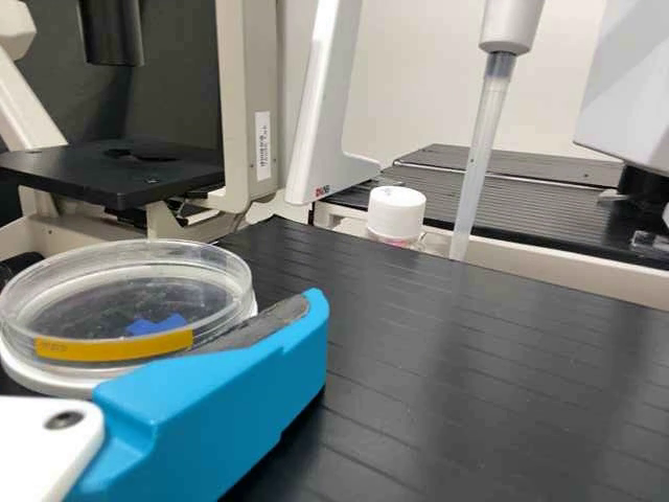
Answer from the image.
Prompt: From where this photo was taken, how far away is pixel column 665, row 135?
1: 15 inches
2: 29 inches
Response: 1

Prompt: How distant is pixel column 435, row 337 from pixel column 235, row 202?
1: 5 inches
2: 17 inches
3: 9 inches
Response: 3

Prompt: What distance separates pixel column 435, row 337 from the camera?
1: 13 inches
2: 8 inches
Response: 2

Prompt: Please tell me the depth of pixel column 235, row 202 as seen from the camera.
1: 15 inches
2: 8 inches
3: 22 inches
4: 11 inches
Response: 1

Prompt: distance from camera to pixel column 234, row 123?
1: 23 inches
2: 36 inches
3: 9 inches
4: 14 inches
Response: 4

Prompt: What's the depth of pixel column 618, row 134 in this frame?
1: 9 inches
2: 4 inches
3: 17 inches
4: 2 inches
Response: 3

